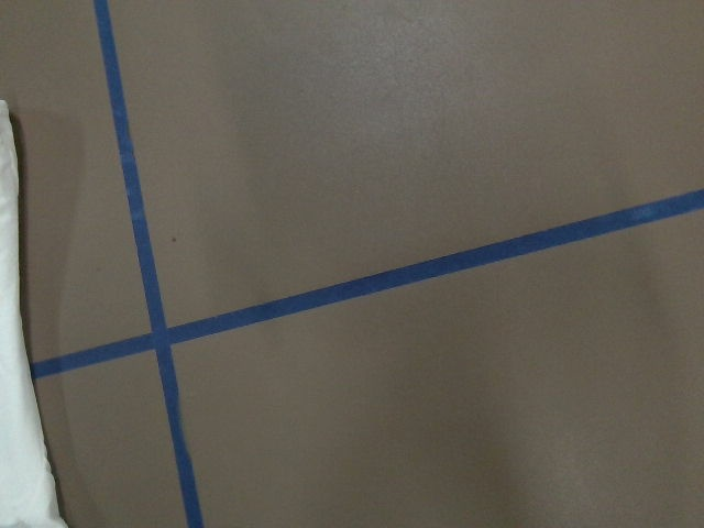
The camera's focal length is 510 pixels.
pixel (581, 171) depth from viewpoint - 27.6 cm
deeper of pixel (207, 134) and pixel (602, 470) - pixel (207, 134)
d(pixel (589, 242), pixel (528, 502)) - 14.1 cm
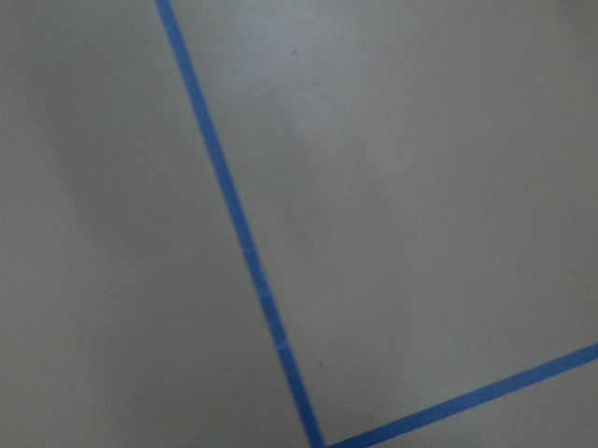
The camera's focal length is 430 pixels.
pixel (452, 34) depth from viewpoint - 30.1 cm
d(pixel (363, 39), pixel (422, 140)) - 8.3 cm
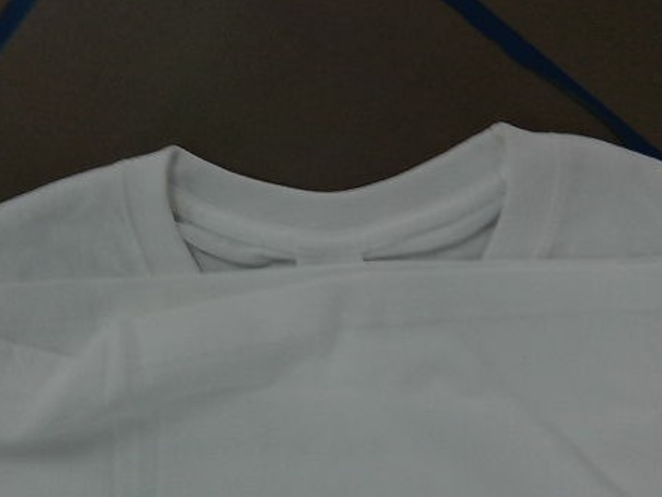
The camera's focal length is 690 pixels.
pixel (24, 257) depth from viewpoint - 30.9 cm
d(pixel (370, 149), pixel (120, 347)) - 14.4 cm
